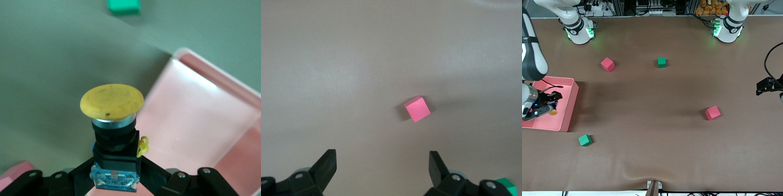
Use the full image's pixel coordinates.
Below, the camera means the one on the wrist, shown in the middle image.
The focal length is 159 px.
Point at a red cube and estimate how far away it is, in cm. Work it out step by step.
Location: (417, 109)
Edges: (412, 99), (423, 118)
Span in the image = sqrt((423 - 412)**2 + (118 - 99)**2) = 22 px
Real span ~ 7.2 cm
Distance = focal length * real span / span in the image = 159 * 7.2 / 22 = 52.0 cm
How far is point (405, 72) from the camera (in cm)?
54.1
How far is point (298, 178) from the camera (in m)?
0.10
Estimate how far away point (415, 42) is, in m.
0.53
